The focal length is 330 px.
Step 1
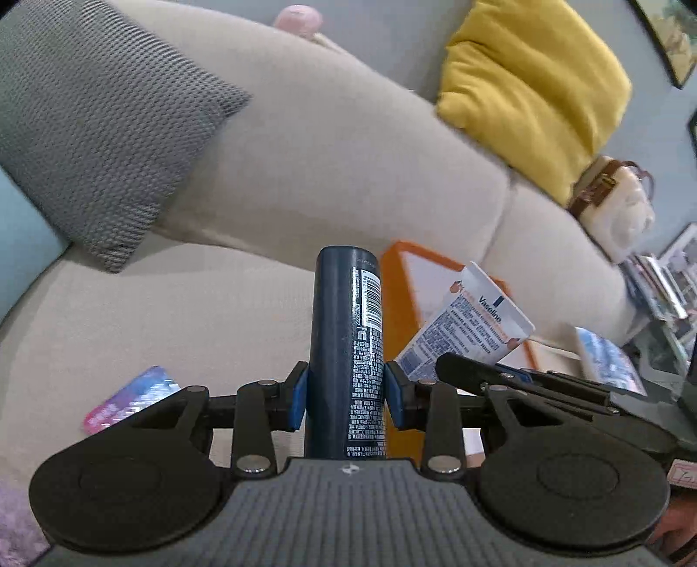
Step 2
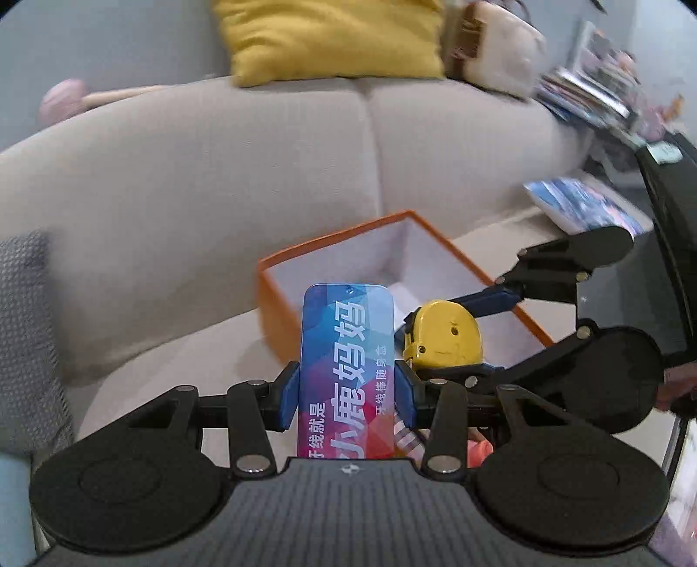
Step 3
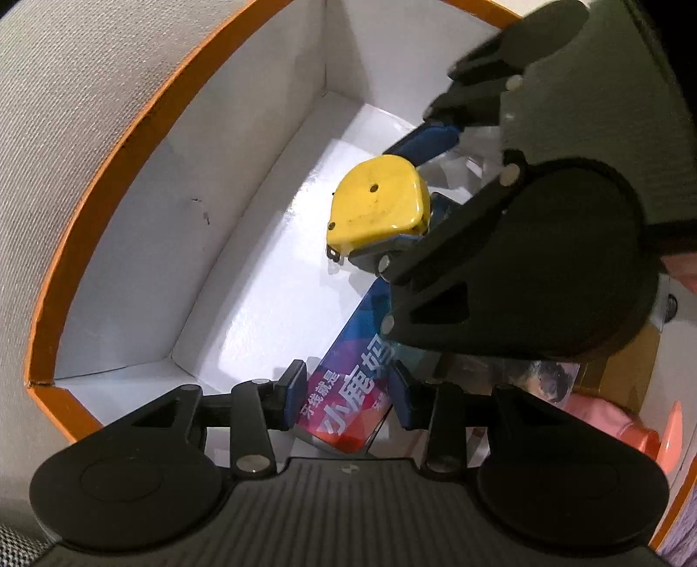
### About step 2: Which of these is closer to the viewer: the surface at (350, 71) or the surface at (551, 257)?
surface at (551, 257)

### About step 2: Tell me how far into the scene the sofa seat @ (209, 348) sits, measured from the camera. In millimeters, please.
372

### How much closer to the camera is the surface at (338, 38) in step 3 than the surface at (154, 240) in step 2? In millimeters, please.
202

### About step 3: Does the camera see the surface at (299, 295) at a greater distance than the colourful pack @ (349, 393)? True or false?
True

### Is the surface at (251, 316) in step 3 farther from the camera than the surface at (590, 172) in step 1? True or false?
False

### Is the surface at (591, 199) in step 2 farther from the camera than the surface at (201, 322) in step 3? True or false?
True

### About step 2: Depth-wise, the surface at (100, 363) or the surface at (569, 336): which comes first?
surface at (569, 336)

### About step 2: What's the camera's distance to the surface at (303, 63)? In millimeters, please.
360

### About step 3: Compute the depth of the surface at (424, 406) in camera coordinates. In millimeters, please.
98

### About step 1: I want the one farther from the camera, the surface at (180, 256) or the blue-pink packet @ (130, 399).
surface at (180, 256)

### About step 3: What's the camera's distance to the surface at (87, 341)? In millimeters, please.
94

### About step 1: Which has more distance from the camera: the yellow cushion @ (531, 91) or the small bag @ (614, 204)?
small bag

